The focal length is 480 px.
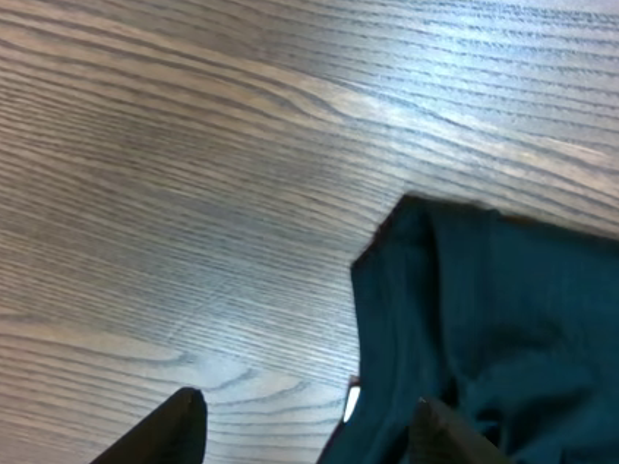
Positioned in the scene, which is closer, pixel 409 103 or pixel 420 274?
pixel 409 103

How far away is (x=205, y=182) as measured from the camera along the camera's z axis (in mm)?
238

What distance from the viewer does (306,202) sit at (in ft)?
0.787

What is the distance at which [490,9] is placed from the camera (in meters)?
0.209

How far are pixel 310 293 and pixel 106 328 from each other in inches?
4.66

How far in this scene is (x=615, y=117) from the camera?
0.221m

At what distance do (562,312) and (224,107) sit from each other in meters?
0.204

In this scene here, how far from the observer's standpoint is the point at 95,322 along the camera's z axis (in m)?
0.266

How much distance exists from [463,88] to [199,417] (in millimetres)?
188

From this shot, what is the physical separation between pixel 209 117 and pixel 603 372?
253 mm

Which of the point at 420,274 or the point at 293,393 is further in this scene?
the point at 293,393

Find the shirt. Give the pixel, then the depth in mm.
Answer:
(574,363), 260 mm

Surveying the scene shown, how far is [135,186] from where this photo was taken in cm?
24.0

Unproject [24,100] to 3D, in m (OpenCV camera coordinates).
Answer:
(-0.137, -0.063, 0.229)

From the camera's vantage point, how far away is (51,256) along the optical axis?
0.835ft

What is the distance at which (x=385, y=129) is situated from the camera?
0.227m

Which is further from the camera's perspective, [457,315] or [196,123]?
[457,315]

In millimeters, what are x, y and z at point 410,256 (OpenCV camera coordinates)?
(52, 13, 244)
